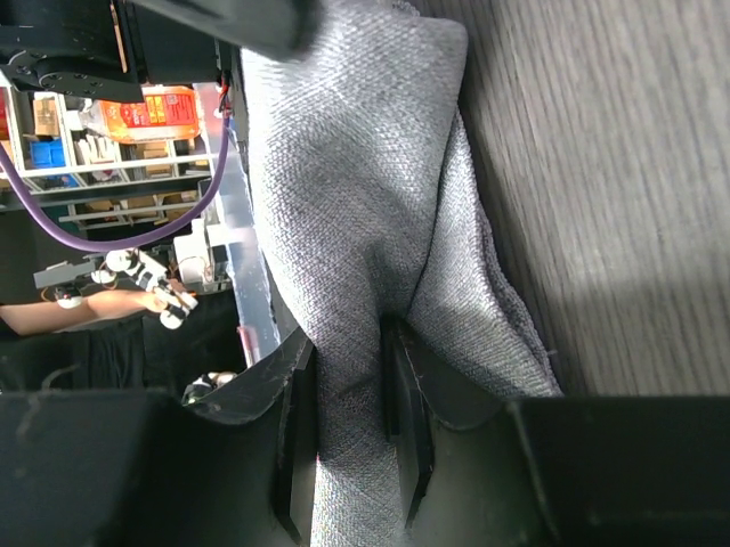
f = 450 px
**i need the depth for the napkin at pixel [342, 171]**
About 9.6 centimeters.

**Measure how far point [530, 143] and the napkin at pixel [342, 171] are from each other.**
Roughly 3.8 centimeters in a straight line.

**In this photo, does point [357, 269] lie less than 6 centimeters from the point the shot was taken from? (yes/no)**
No.

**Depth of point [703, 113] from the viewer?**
5.4 centimeters, roughly.

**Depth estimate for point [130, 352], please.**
93.8 centimeters or so.

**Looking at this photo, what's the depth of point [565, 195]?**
Around 7.6 centimeters.

